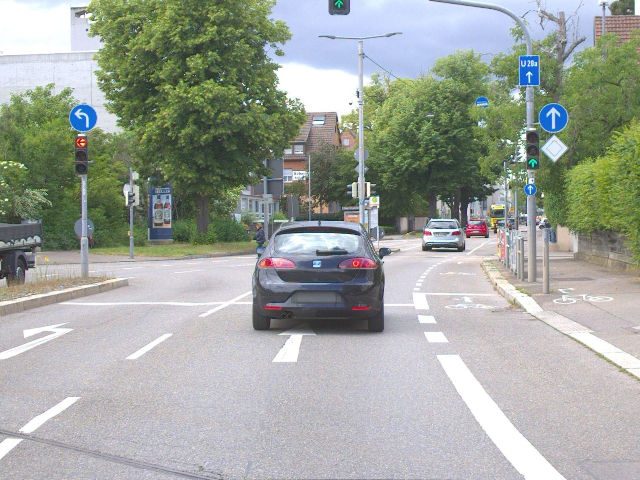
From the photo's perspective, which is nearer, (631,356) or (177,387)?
(177,387)

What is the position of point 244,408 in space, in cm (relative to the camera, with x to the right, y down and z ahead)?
(-60, 133, 1095)

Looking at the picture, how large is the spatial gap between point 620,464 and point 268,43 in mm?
61986

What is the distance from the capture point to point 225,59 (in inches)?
2585

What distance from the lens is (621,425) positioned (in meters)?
10.2

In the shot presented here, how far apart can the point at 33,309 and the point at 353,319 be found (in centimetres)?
711

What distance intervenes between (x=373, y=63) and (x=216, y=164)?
13033 mm

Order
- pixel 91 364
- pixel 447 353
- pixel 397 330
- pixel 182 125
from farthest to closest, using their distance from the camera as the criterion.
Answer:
pixel 182 125 > pixel 397 330 > pixel 447 353 > pixel 91 364

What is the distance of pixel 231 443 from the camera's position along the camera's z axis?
30.9ft

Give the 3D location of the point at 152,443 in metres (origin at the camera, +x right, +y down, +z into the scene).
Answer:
(-1.14, 1.37, 9.35)

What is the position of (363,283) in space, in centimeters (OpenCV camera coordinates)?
(53, 53, 1699)

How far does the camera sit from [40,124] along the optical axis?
7292 centimetres

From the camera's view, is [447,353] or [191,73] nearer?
[447,353]

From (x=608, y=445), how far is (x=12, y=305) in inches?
536

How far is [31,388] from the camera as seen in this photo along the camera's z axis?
40.3 ft

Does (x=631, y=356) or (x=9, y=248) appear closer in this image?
(x=631, y=356)

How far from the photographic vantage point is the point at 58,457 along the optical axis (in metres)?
8.71

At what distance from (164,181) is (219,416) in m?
60.0

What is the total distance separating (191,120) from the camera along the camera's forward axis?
65.1m

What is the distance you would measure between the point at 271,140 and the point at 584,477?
193 feet

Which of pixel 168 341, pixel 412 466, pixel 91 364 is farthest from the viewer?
pixel 168 341

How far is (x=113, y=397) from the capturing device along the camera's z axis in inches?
459

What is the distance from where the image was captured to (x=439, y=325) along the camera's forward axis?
19.5m
